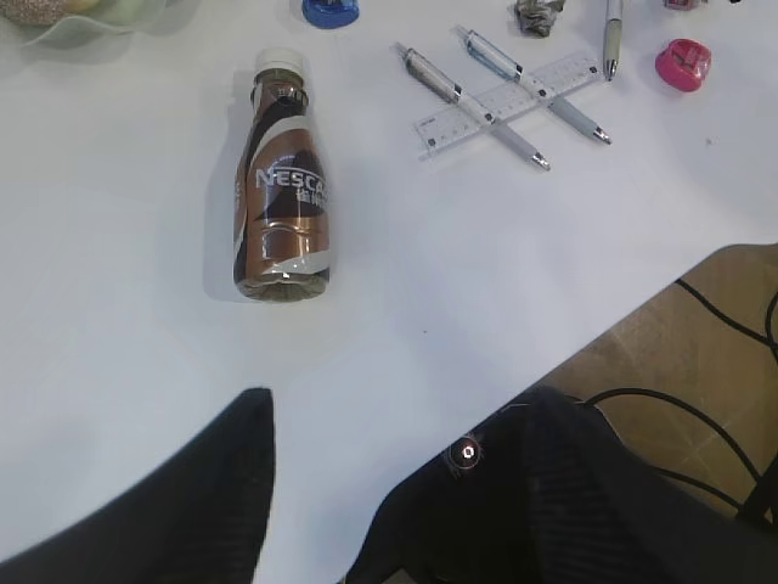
Prompt: What's the z-distance of the coffee bottle located at (282, 230) from the camera?
Response: about 34.6 cm

Prompt: Tell me if the coffee bottle located at (282, 230) is further right than the fingers.
Response: nope

